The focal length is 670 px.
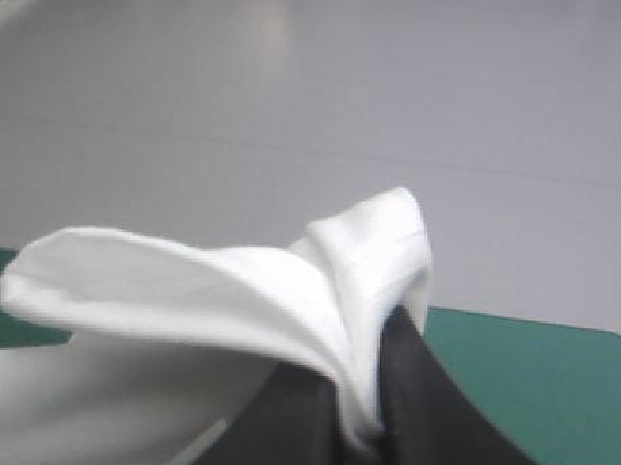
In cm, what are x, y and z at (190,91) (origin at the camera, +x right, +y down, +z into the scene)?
(-51.5, -60.6, 287.0)

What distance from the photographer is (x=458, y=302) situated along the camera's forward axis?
190.0 cm

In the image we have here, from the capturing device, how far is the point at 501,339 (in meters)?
0.83

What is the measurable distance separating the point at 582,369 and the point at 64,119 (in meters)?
2.31

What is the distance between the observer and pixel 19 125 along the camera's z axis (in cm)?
258.2

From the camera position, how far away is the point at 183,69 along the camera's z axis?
9.963 feet

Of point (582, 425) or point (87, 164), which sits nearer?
point (582, 425)

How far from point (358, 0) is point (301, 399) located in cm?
408.3

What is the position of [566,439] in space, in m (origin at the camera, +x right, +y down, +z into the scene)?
(0.272, 0.220, 0.725)

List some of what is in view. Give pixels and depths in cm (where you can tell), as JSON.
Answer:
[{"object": "T-shirt", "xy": [224, 290]}, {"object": "table", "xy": [591, 385], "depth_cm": 78.4}]

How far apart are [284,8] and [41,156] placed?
183.8 cm

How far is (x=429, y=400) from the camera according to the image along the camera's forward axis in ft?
0.29

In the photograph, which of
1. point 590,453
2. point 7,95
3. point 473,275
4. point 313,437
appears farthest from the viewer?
point 7,95

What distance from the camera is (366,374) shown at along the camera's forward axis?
0.324ft

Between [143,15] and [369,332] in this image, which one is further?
[143,15]

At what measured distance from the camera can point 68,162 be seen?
2392 millimetres

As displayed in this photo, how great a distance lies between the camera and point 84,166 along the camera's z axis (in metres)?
2.38

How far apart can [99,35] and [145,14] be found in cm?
36.3
